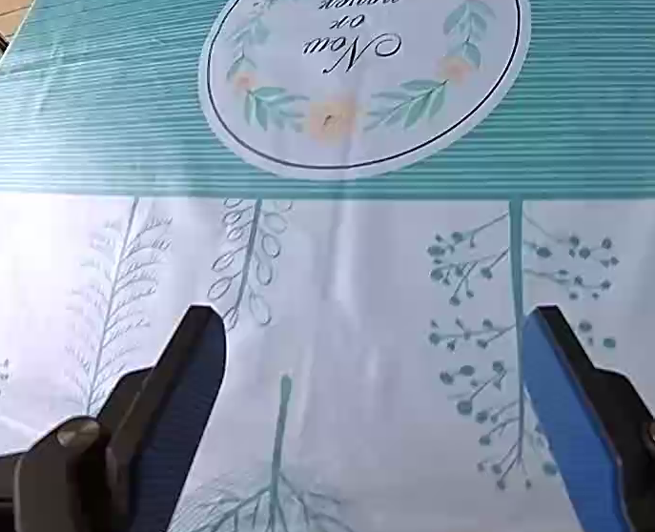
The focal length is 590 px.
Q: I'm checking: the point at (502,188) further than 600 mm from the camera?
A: no
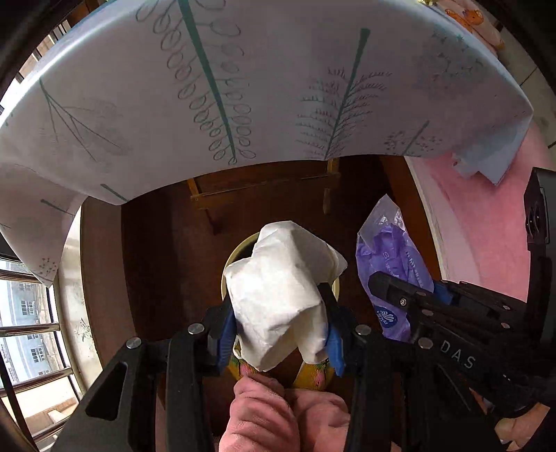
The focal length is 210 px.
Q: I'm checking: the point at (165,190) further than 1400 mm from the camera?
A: no
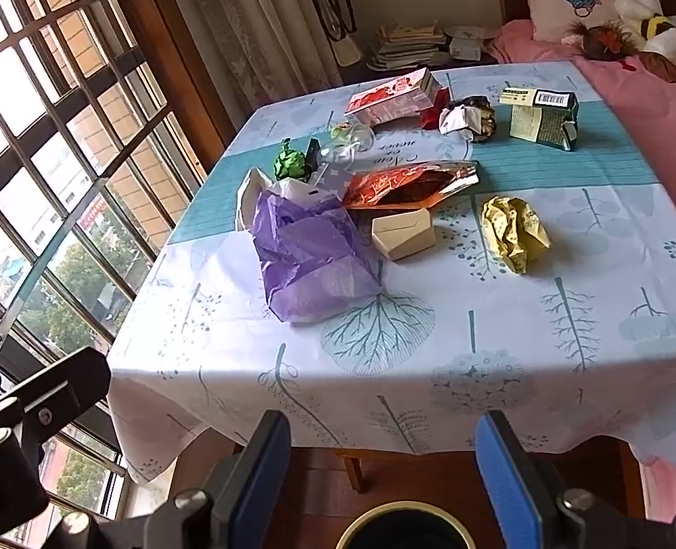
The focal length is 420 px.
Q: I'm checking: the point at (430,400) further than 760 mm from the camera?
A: no
